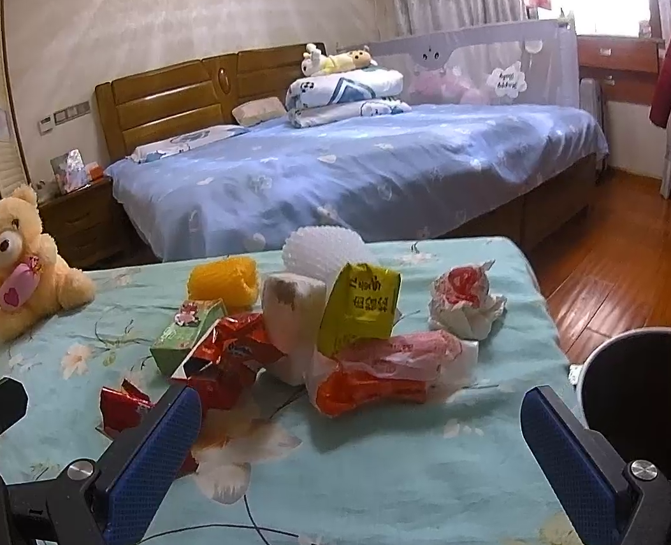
the point at (x=489, y=353) vs the point at (x=70, y=183) farther: The point at (x=70, y=183)
estimated 3D distance, the point at (x=180, y=299) to the point at (x=577, y=299): 1.131 m
the point at (x=102, y=272) vs the point at (x=577, y=299) nearer: The point at (x=102, y=272)
camera distance difference the point at (x=95, y=93) vs the point at (x=414, y=358): 1.657 m
the point at (x=180, y=299) depth: 0.462 m
